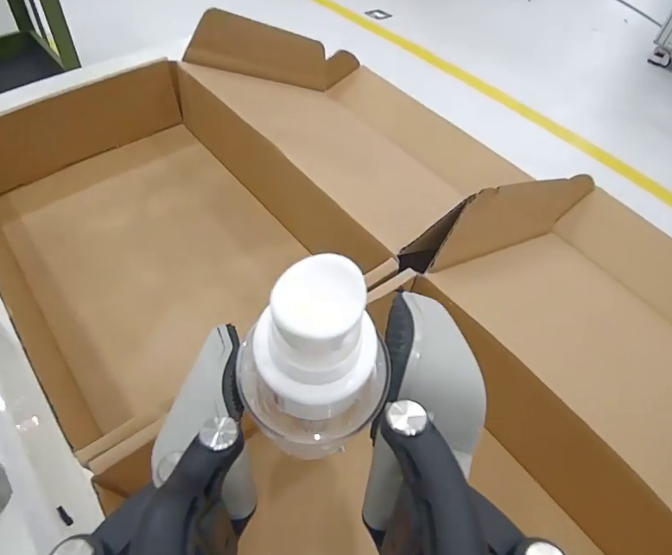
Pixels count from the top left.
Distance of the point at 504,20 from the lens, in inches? around 100.4 in
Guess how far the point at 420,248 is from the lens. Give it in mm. around 271 mm
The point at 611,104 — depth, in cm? around 200.9 cm
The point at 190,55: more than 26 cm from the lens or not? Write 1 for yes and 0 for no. 1
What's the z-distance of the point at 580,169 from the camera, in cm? around 158.6 cm
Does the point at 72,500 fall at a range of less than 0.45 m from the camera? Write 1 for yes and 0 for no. 1
